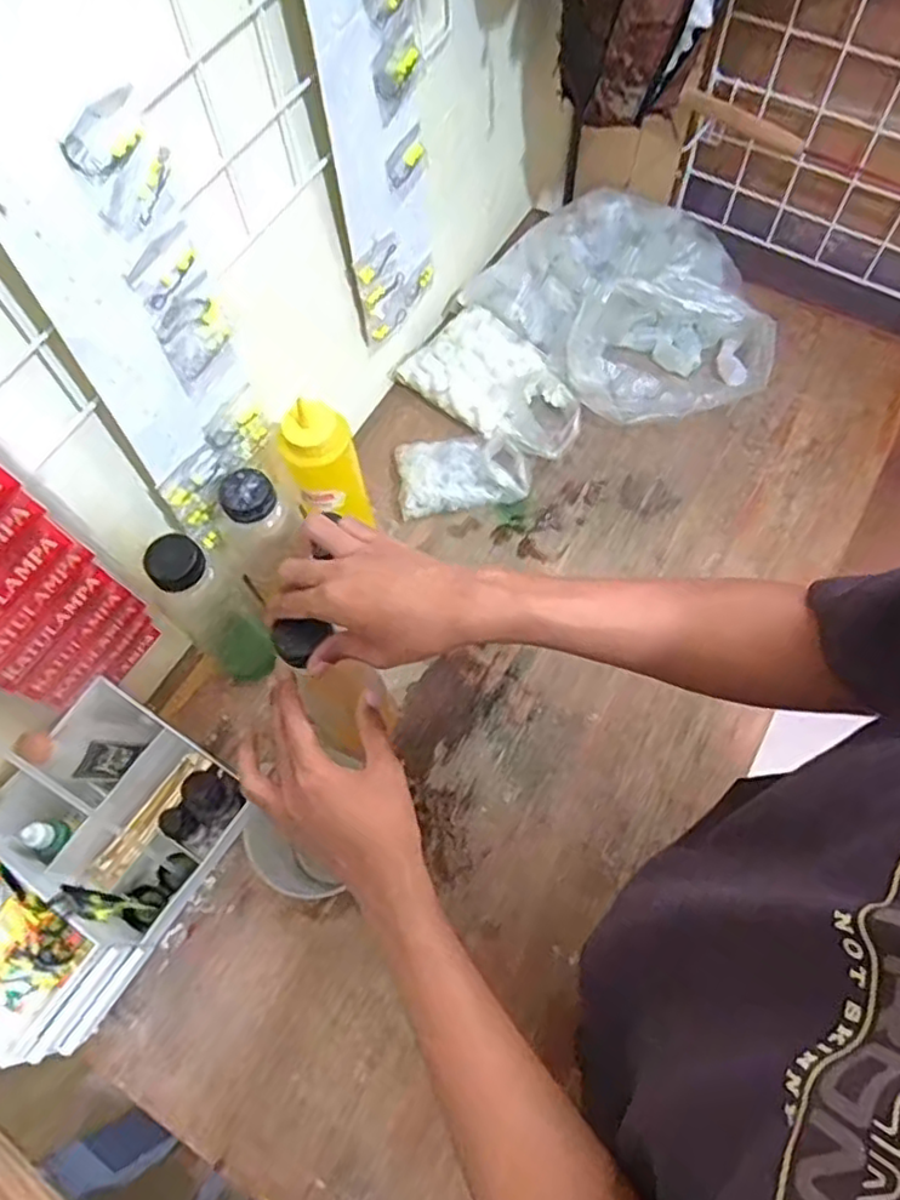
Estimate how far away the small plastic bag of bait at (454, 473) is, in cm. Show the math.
Opposite edges: (398, 484), (528, 465)
Actual span ≈ 13.4 cm
Span in pixels = √((528 - 398)² + (484 - 465)²) = 131 px
Focal length ≈ 740 px
Distance = focal length · actual span / span in pixels = 740 · 13.4 / 131 = 75.7 cm
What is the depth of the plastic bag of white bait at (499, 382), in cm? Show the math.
Opposite edges: (431, 340), (577, 436)
Actual span ≈ 18.6 cm
Span in pixels = √((577 - 431)² + (436 - 340)²) = 175 px
Distance = focal length · actual span / span in pixels = 740 · 18.6 / 175 = 78.7 cm
